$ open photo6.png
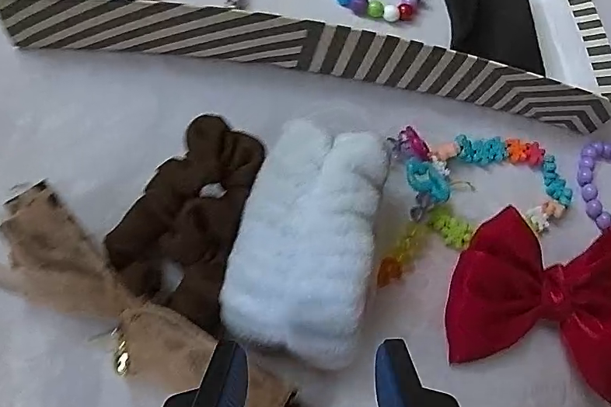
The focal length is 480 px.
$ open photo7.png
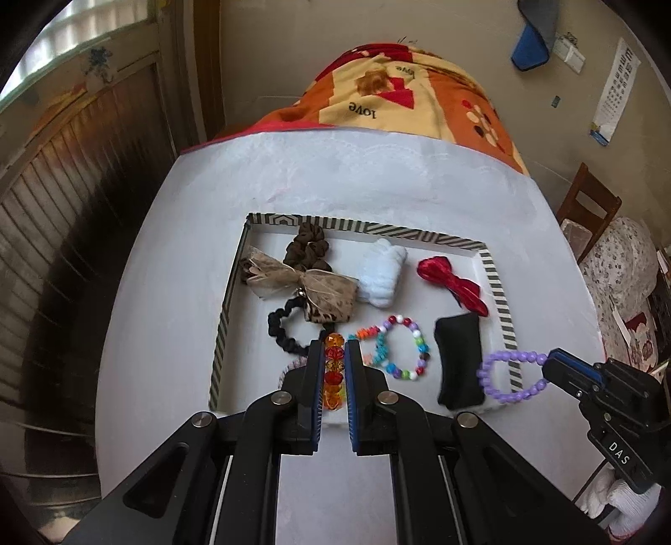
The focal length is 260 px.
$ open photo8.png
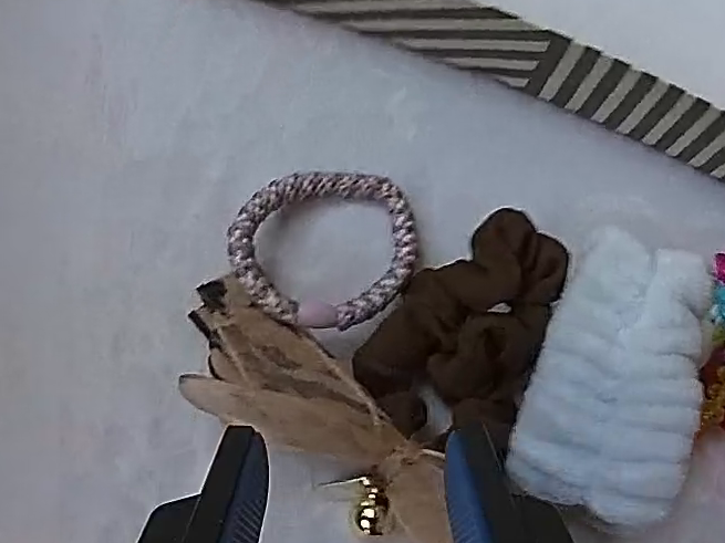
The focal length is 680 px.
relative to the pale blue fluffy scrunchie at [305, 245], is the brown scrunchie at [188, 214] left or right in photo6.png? left
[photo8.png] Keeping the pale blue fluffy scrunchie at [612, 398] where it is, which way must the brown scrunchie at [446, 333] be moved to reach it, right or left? right
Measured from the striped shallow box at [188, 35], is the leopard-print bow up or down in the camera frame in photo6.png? down
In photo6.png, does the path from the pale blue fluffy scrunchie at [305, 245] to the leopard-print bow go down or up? down
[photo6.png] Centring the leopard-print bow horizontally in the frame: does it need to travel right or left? right
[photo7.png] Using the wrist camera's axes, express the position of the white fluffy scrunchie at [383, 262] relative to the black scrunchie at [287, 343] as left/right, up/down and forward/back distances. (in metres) right 0.098 meters, up 0.082 meters and forward 0.032 meters
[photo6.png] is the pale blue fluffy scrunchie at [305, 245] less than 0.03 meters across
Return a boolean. false
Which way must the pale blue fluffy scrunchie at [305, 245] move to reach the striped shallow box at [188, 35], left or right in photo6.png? left
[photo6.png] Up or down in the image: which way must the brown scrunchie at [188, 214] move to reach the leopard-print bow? down
